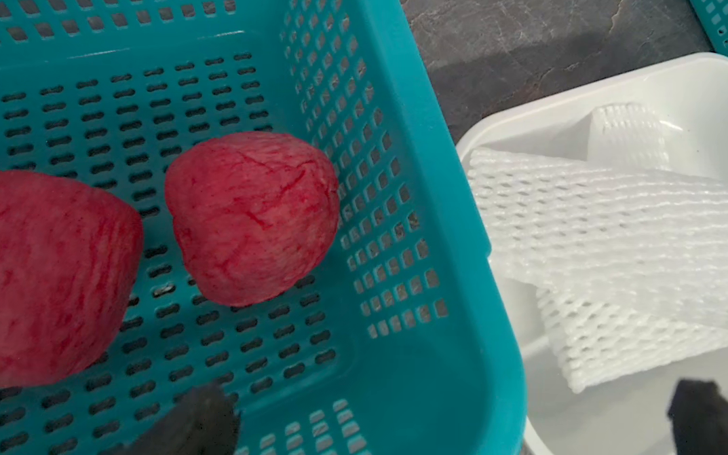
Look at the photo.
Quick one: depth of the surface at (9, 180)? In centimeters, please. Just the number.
17.7
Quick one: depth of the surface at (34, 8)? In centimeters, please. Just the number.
23.4
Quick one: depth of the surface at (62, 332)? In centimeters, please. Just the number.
18.0
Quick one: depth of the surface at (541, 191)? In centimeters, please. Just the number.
20.5
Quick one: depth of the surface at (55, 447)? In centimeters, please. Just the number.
22.7
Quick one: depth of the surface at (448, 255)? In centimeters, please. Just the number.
15.6
